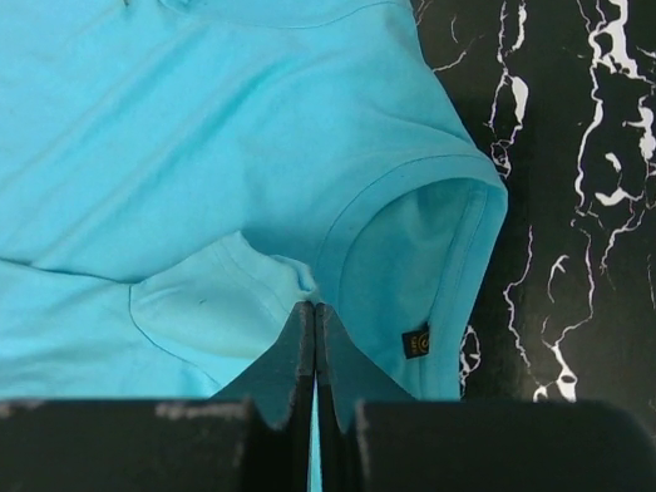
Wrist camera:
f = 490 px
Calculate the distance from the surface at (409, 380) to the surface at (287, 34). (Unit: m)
0.224 m

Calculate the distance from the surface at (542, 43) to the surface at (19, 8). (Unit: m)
0.352 m

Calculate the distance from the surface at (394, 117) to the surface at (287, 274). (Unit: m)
0.114 m

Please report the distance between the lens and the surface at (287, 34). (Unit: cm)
30.6 cm

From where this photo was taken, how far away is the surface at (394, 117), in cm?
29.1 cm

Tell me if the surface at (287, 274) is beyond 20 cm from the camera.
yes

